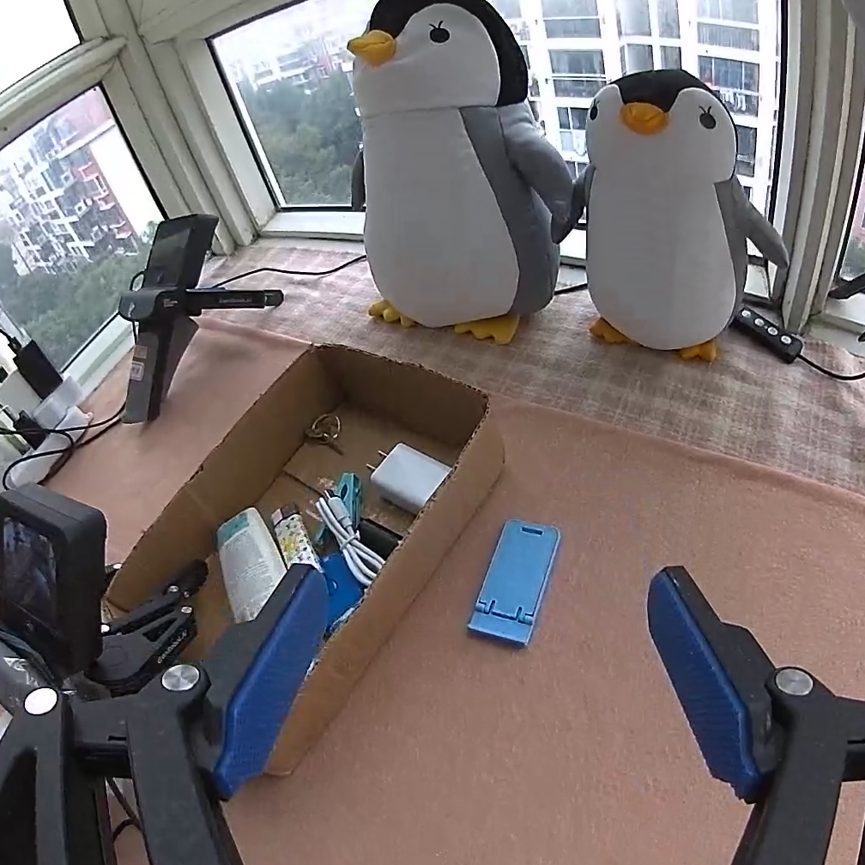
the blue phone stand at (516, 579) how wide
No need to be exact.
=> 4 centimetres
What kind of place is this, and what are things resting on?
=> Things rest on a pinkish cloth-covered surface in a windowed nook overlooking trees and apartment buildings.
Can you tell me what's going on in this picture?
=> A gripper with blue pads reaches toward a flat blue plastic item beside a cardboard box of small odds and ends, with two plush penguins standing by the windows behind.
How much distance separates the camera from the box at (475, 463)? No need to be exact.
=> 31 centimetres
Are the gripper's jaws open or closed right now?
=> Wide open
